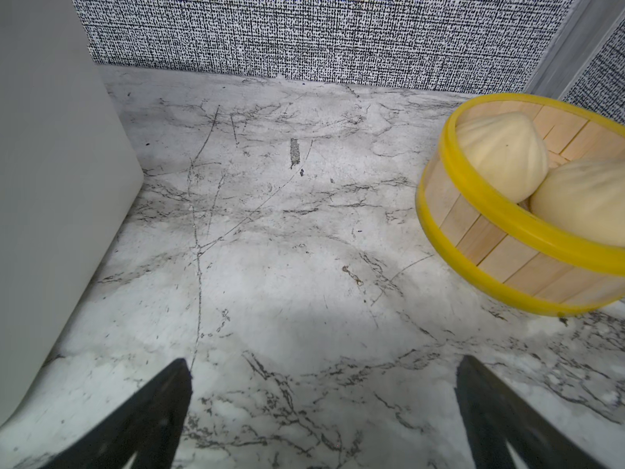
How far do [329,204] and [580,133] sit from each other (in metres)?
0.22

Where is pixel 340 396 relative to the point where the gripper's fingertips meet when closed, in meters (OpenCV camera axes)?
(0.015, 0.039, 0.055)

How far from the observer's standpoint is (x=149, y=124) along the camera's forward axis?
29.0 centimetres

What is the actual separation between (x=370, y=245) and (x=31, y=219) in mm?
204

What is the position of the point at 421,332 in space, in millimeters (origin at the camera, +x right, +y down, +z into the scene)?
(71, 59, 172)

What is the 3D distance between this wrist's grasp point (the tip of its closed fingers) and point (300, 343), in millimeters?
73

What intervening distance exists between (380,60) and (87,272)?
408 mm

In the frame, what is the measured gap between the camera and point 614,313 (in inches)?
7.12

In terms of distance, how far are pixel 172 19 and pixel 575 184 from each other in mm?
482

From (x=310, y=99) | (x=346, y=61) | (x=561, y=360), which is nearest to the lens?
(x=561, y=360)

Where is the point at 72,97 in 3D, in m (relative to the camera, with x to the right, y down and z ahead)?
(-0.140, -0.075, 0.154)

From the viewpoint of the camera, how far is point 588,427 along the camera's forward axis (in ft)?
0.48

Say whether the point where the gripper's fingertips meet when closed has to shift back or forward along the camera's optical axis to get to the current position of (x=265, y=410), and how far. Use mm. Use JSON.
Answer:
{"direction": "forward", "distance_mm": 51}

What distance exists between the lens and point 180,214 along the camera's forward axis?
0.22 metres

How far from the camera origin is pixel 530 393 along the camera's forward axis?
15.4 cm

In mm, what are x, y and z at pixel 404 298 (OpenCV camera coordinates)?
(65, 42, 185)

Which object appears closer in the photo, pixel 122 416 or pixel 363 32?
pixel 122 416

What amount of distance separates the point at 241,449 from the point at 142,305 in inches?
4.12

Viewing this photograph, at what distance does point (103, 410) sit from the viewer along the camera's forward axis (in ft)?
0.48

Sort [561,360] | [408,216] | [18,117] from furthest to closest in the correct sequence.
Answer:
1. [408,216]
2. [561,360]
3. [18,117]

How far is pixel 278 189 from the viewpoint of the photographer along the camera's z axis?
0.790ft

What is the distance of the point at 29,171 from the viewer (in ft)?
0.44

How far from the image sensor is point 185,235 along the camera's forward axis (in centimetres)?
21.1

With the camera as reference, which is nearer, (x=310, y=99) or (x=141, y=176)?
(x=141, y=176)

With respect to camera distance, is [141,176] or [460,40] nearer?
[141,176]

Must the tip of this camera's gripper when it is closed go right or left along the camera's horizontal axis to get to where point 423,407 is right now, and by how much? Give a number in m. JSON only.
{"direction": "right", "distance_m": 0.061}

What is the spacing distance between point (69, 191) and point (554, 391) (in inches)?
12.10
